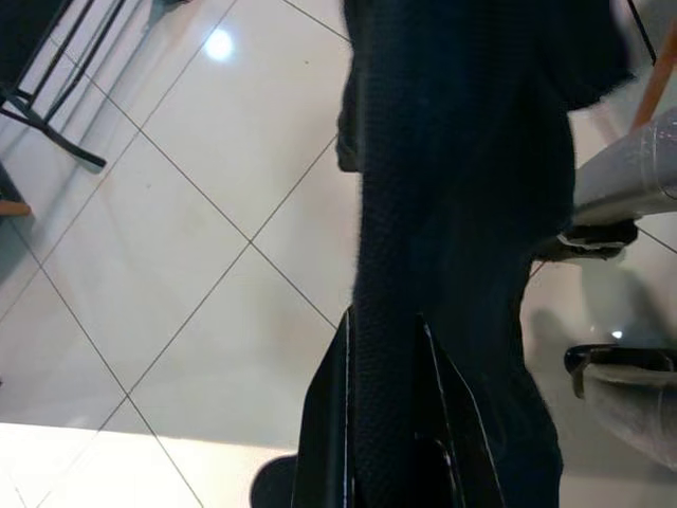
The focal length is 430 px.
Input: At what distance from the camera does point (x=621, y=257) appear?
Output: 758 mm
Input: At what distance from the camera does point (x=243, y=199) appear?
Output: 1045 mm
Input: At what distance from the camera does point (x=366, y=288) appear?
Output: 71 mm
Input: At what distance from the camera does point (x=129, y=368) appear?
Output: 1073 mm
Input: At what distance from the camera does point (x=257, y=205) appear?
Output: 1033 mm
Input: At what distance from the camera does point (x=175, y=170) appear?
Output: 1119 mm
